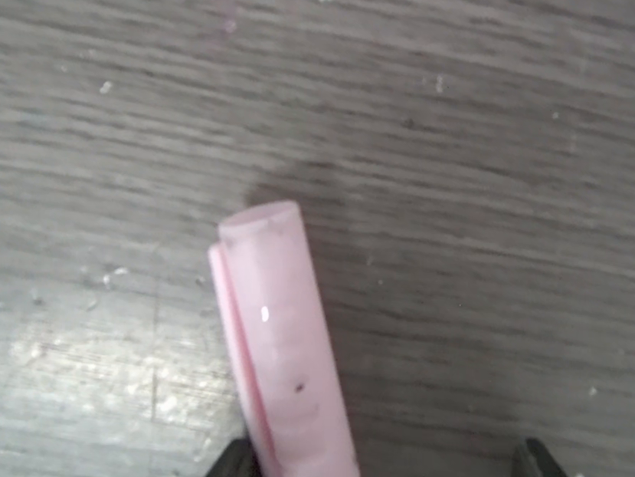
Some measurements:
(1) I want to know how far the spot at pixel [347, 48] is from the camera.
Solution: around 3.3 inches
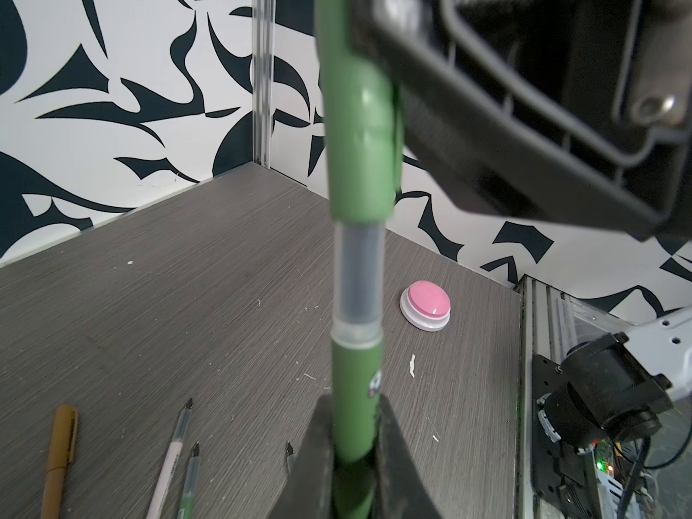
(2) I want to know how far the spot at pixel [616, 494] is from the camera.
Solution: around 13.9 inches
